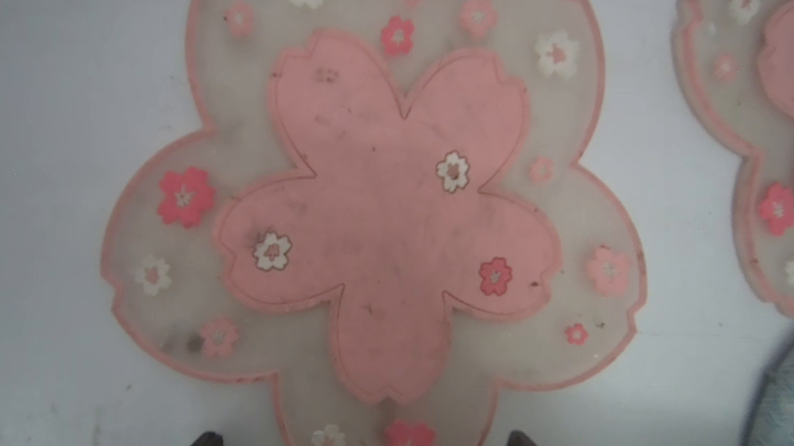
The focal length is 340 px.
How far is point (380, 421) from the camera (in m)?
0.102
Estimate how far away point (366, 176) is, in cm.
9.9
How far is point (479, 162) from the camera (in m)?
0.103
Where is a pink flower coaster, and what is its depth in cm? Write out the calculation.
Location: (388, 274)
Edges: (106, 235), (636, 235)
Apparent span = 636 − 106 = 530 px
Physical span ≈ 15.7 cm
Distance from the camera = focal length × physical span ÷ apparent span = 340 × 15.7 ÷ 530 = 10.1 cm
